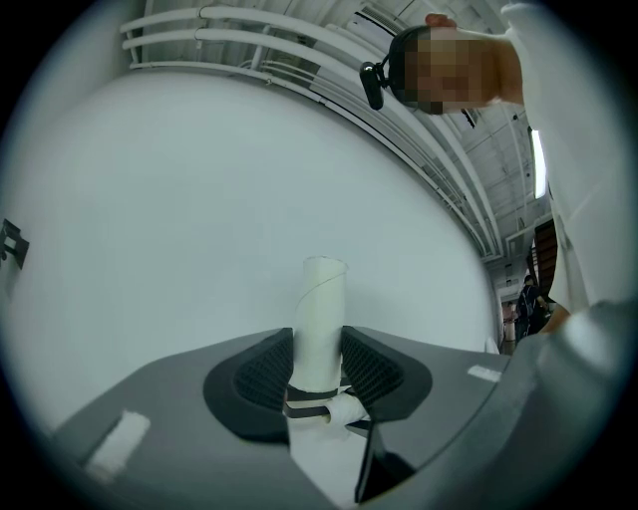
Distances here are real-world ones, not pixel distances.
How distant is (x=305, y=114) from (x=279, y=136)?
412 millimetres

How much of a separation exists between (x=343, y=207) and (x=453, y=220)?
184.5 centimetres

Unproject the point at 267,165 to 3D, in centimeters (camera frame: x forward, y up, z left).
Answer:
(44.7, 29.5, 17.4)

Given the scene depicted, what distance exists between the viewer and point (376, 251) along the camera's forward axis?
0.547m

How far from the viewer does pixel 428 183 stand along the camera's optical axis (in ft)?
4.236

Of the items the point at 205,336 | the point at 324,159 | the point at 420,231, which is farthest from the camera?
the point at 420,231

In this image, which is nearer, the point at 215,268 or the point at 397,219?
the point at 215,268

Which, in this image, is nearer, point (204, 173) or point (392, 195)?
point (204, 173)

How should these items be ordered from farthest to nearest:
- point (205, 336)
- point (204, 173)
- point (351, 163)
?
1. point (351, 163)
2. point (204, 173)
3. point (205, 336)

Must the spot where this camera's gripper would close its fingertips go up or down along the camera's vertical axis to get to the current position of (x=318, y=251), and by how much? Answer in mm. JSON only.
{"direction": "up", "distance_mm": 60}

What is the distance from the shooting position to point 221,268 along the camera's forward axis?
29.7 centimetres

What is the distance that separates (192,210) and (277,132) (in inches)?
19.56

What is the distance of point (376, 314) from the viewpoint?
1.481 ft

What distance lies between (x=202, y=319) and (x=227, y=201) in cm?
28.9

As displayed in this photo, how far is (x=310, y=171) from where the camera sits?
1.742 ft

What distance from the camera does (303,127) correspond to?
0.637m

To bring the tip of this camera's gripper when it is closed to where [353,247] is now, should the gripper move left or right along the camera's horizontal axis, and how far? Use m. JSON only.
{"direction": "right", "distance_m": 0.105}

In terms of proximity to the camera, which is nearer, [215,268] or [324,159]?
[215,268]

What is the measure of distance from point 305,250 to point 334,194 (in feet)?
0.895

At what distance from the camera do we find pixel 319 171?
1.822ft

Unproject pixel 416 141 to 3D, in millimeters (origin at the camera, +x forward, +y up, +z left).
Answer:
(1005, 984, -847)

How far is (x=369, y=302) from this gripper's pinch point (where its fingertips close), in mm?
388

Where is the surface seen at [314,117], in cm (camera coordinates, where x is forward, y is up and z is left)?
(74.6, 85.4, 3.2)

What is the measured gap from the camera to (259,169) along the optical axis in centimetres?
42.7

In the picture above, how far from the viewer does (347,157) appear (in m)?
0.704

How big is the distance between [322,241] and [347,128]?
0.987 meters

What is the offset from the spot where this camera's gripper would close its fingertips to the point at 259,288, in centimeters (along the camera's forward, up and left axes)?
(21.2, -2.5, 14.3)
